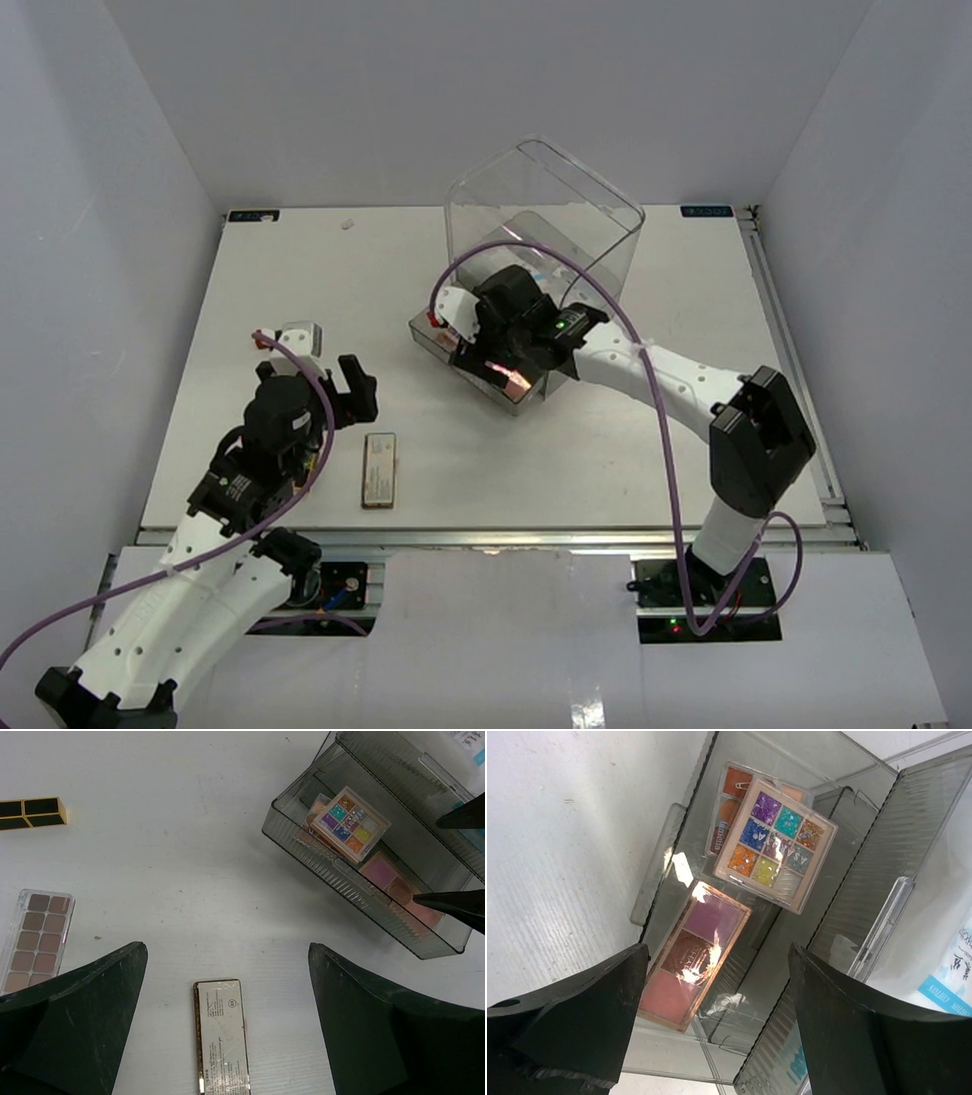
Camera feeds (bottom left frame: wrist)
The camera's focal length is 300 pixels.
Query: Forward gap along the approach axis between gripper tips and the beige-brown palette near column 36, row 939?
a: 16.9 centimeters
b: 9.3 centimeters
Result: b: 9.3 centimeters
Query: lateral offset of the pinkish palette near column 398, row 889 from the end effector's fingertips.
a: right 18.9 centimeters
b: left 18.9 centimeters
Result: a: right 18.9 centimeters
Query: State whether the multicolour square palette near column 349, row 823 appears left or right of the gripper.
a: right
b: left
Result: a: right
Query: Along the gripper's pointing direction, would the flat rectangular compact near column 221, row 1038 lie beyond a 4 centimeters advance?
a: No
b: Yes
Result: a: No
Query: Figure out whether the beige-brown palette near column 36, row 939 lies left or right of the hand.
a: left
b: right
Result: a: left
